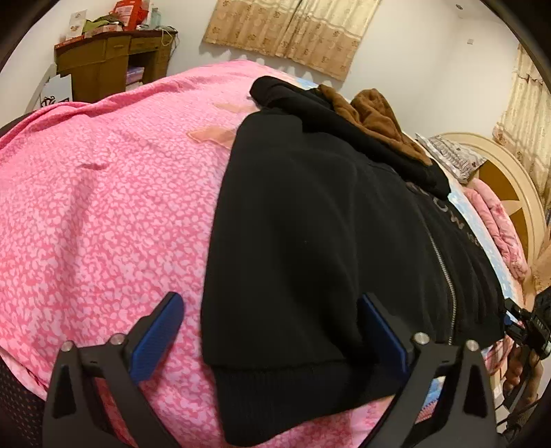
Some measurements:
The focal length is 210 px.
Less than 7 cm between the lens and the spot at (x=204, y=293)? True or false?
False

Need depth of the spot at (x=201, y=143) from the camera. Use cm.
16.8 cm

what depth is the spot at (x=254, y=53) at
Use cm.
147.2 cm

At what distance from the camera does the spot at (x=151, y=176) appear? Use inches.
5.1 in

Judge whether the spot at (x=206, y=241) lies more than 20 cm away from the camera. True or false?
False

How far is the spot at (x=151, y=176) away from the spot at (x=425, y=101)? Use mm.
2615 mm

